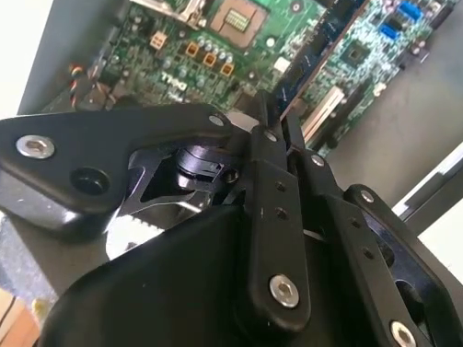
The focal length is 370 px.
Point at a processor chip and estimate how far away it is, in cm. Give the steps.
Position in the image: (238, 19)
Edges: (218, 8), (257, 31)
Apparent size = √((257 − 218)² + (31 − 8)²) = 45 px
Real size ≈ 4.0 cm
Distance from the camera = focal length × real size ÷ apparent size = 370 × 4.0 ÷ 45 = 32.9 cm
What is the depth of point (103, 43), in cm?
33.8
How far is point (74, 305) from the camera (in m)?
0.052
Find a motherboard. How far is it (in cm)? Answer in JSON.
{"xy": [228, 1], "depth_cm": 31.7}
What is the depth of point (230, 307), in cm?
6.4
